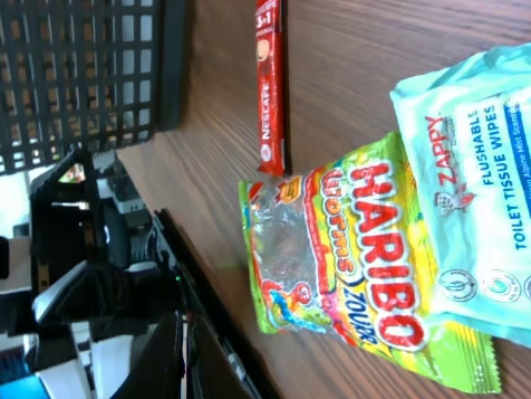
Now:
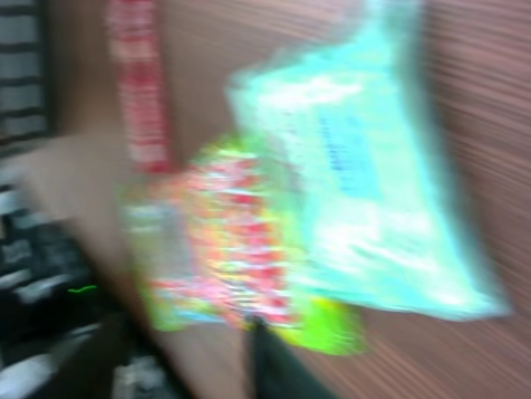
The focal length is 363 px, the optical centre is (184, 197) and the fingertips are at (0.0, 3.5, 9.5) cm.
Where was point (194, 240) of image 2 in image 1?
[311, 246]
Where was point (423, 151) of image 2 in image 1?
out of view
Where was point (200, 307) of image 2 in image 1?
[308, 315]
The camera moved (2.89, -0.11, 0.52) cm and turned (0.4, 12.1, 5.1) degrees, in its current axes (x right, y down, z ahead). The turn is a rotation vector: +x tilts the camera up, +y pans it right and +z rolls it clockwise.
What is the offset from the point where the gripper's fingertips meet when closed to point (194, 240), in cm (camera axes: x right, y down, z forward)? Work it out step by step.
Same point in image 1: (311, 246)
Lens distortion: small
Corrected for the turn = (311, 246) rotated by (-0.4, -12.1, -5.1) degrees = (234, 238)
Parallax in x = 234 - 194 = 40 px
Pixels from centre = 234 - 184 = 50 px
Depth = (focal length × move right - pixels from centre × move ahead) / parallax = (363 × 2.89 - 50 × 0.52) / 40 = (1049.07 - 26) / 40 = 1023.07 / 40 = 25.6 cm
Right of the camera = (x - centre x) × depth / focal length = (194 - 184) × 25.6 / 363 = 0.7 cm
Down from the camera = (y - centre y) × depth / focal length = (240 - 197) × 25.6 / 363 = 3.0 cm
Offset = (right, down, depth) - fingertips = (0.7, 3.0, 25.6) - (0.0, 3.5, 9.5) = (0.7, -0.5, 16.1) cm
Is that point where the fingertips would close? no
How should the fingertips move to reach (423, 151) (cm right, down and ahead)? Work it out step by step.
Same point in image 1: out of view, so can't triangulate
Depth by eye ≈ 14.6 cm
Right of the camera = (x - centre x) × depth / focal length = (423 - 184) × 14.6 / 363 = 9.6 cm
Down from the camera = (y - centre y) × depth / focal length = (151 - 197) × 14.6 / 363 = -1.9 cm
Offset = (right, down, depth) - fingertips = (9.6, -1.9, 14.6) - (0.0, 3.5, 9.5) = (9.6, -5.4, 5.1) cm
Is that point where the fingertips would close? no
